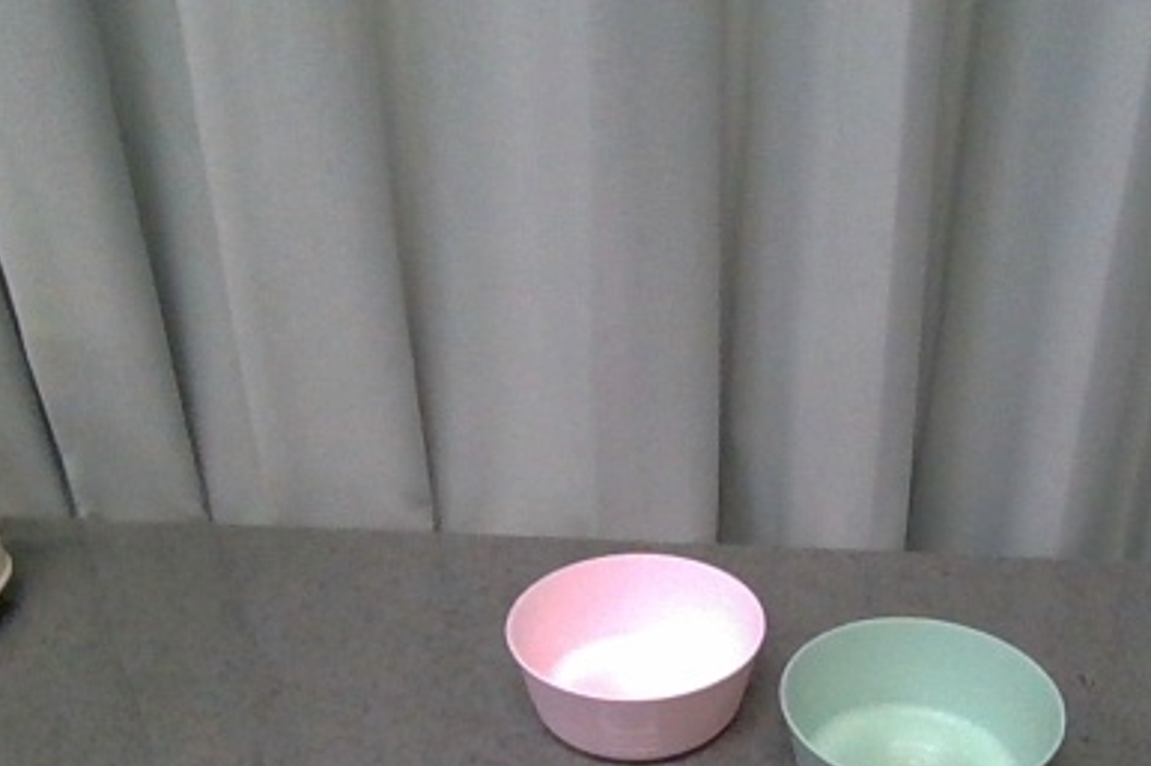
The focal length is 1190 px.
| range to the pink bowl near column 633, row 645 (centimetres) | 60.7 |
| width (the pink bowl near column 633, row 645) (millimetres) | 112 |
